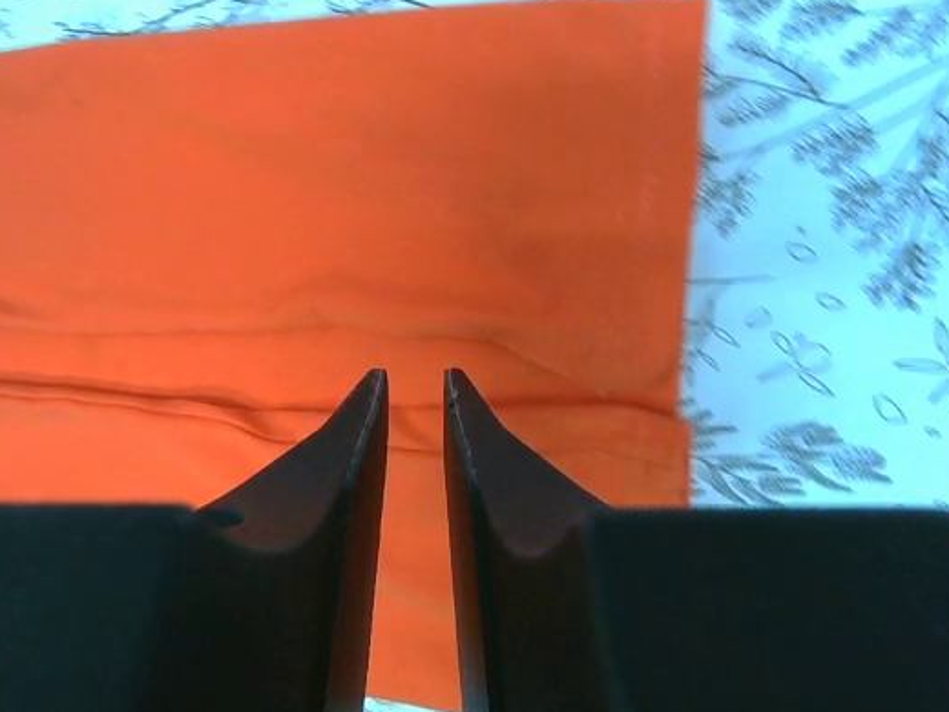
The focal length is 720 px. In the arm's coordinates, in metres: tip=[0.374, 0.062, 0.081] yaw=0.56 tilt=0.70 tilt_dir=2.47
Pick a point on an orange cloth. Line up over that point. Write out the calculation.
Orange cloth: at (291, 176)
Going straight down, the gripper lands at: (478, 310)
Offset right in the picture ≈ -0.059 m
Offset up in the picture ≈ 0.038 m
Picture right, in the arm's axes = (cos(yaw), sin(yaw)) = (cos(0.56), sin(0.56)) = (0.847, 0.531)
Picture up, in the arm's axes = (-sin(yaw), cos(yaw)) = (-0.531, 0.847)
Move = offset right × picture right + offset up × picture up = -0.059 × (0.847, 0.531) + 0.038 × (-0.531, 0.847) = (-0.070, 0.001) m
Target = tip + move = (0.374, 0.062) + (-0.070, 0.001) = (0.304, 0.063) m
Distance to move = √((-0.070)² + 0.001²) = 0.070 m
Lined up before the move (within 0.02 m)? 0.070 ≥ 0.02, so no
